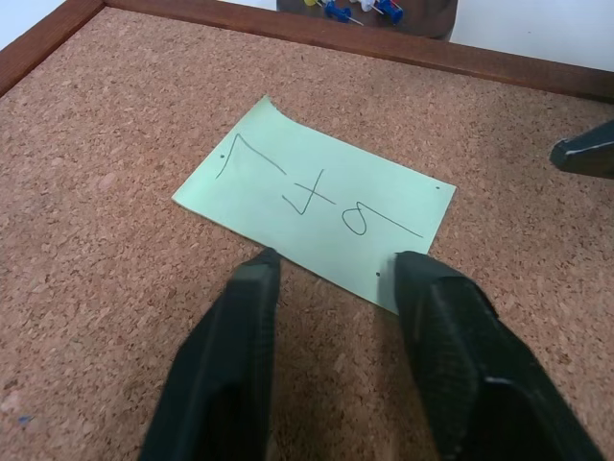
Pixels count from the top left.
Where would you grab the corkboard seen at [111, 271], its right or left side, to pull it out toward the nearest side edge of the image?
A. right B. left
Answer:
B
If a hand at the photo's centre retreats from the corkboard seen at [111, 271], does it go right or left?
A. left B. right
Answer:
B
